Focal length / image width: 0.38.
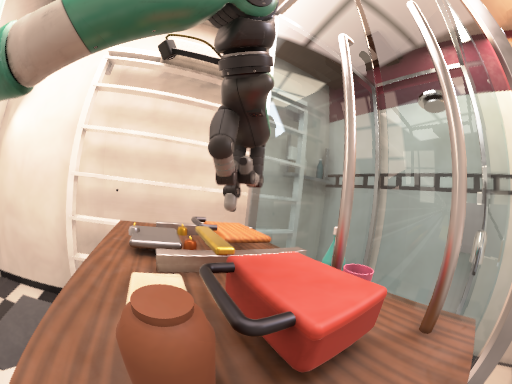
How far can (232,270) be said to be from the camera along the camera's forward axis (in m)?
0.23

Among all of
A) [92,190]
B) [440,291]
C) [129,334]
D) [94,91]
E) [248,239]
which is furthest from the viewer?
[92,190]

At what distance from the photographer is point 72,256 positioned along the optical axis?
813 mm

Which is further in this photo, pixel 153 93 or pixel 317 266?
pixel 153 93

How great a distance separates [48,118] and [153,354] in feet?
5.87

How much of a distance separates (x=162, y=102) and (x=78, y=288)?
1.41 metres

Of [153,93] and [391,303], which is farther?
[153,93]

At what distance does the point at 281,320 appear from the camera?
12.2cm

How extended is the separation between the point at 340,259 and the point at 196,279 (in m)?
0.29

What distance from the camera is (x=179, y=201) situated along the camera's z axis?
135.8 centimetres

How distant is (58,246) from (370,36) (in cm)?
309.5

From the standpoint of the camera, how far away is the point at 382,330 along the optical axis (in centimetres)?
19.5

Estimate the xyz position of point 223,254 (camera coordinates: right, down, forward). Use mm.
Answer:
(-33, 63, 189)

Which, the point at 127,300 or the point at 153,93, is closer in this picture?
the point at 127,300

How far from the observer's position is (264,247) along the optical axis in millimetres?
670

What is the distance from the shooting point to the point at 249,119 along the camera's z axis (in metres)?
0.24

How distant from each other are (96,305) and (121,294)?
2.07 inches

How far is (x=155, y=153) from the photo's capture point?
125.4cm

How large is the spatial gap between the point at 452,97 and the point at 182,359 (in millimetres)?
421

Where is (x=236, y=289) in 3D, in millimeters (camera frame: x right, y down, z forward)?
(-24, 122, 221)

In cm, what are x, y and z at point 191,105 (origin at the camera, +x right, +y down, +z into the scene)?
(-50.3, -67.4, 135.7)

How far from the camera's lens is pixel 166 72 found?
122.9cm

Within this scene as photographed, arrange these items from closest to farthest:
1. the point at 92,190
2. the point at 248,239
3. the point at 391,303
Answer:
1. the point at 391,303
2. the point at 248,239
3. the point at 92,190
